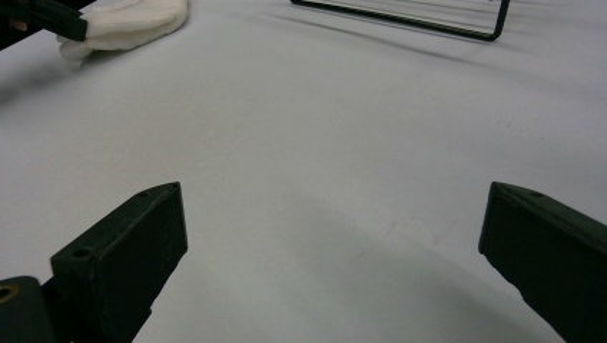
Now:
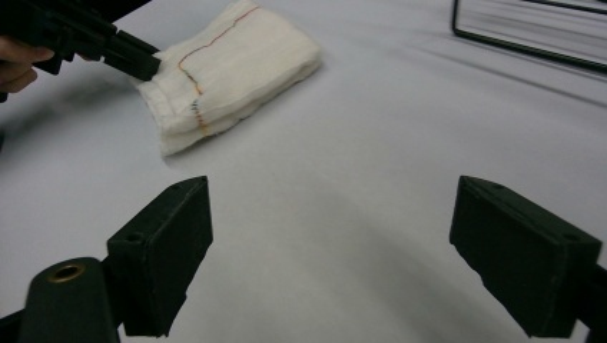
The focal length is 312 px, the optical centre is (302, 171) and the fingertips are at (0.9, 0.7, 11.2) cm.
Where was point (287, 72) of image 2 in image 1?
[160, 20]
